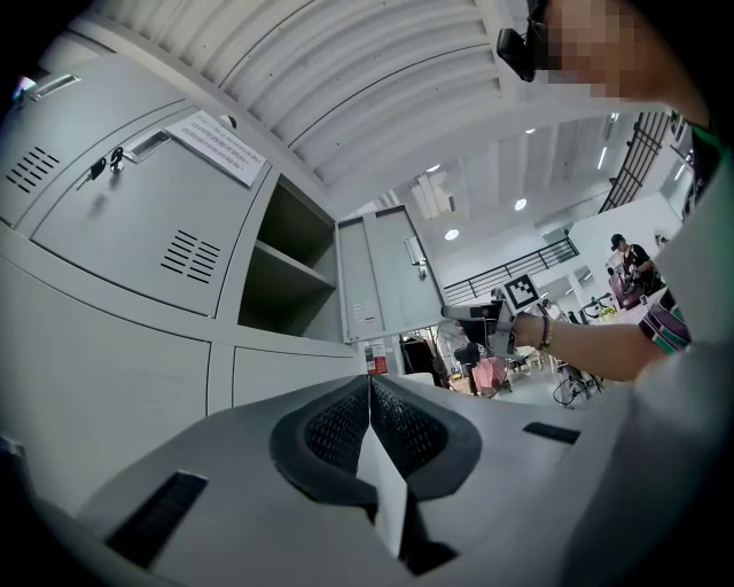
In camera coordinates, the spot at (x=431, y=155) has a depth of 109.4 centimeters.
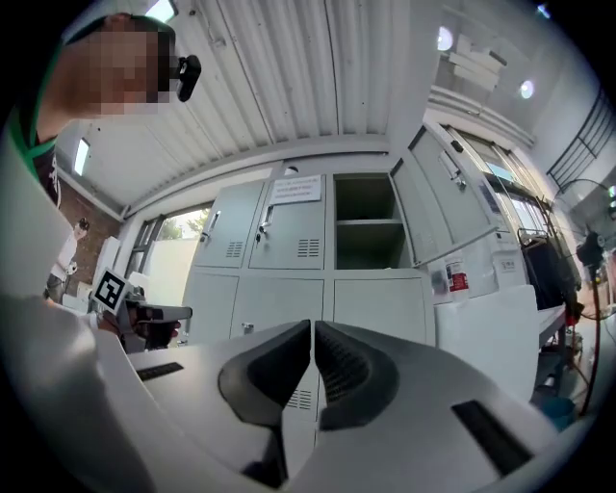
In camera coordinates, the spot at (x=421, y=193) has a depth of 37.8 centimeters.
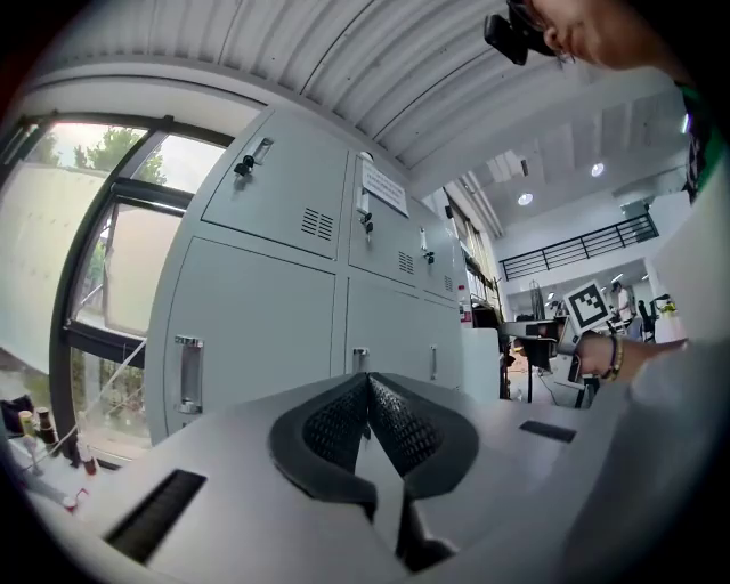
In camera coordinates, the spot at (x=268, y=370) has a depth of 23.4 centimeters.
